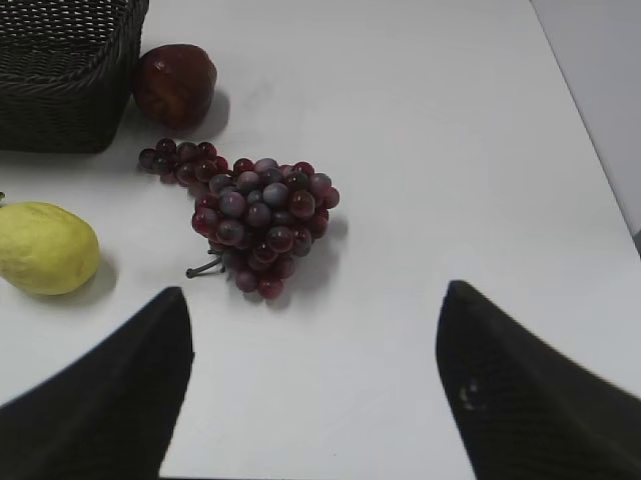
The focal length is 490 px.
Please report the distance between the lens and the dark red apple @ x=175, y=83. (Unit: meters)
Its depth is about 0.43 meters.
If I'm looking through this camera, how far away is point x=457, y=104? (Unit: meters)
Looks like 0.50 meters.
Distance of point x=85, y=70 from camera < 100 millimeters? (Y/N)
N
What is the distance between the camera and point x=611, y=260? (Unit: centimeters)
The depth is 39 centimeters.
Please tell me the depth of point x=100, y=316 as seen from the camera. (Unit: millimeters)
Point x=100, y=316 sits about 355 millimeters away.
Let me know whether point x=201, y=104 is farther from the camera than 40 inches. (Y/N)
N
